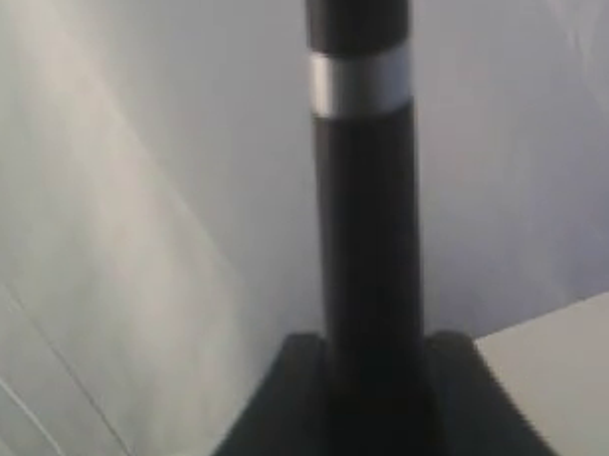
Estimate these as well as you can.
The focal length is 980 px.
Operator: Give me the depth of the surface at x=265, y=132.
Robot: 0.582 meters
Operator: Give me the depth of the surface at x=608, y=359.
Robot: 0.465 meters
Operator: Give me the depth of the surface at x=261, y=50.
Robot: 0.556 meters
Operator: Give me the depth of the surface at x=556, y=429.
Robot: 0.448 meters
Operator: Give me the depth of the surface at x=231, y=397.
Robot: 0.693 meters
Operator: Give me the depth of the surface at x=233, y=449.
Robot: 0.093 meters
